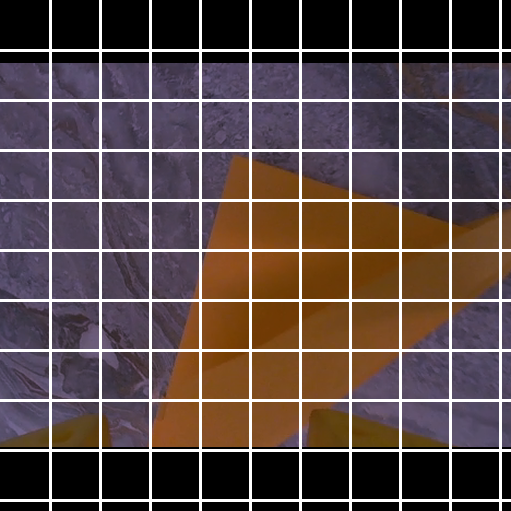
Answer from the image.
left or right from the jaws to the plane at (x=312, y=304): Right
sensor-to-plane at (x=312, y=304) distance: 13.1 centimeters
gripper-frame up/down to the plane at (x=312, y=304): 0.7 centimeters up
